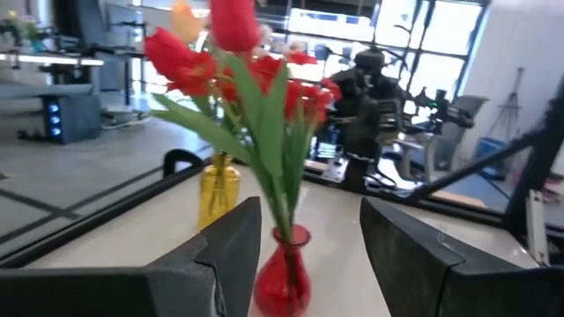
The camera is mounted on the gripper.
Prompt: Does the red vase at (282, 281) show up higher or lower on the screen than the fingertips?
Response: Lower.

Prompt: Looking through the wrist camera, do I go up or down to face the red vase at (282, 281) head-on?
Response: down

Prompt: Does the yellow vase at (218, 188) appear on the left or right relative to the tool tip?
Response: left

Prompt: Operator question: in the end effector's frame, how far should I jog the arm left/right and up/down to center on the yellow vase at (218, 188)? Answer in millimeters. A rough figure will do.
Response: left 116 / down 139

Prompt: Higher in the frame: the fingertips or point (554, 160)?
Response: Point (554, 160).

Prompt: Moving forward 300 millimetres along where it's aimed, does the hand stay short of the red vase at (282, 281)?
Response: No.

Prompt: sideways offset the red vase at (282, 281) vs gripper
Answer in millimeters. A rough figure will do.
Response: left 13

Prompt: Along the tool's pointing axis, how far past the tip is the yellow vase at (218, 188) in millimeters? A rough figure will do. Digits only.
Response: 311

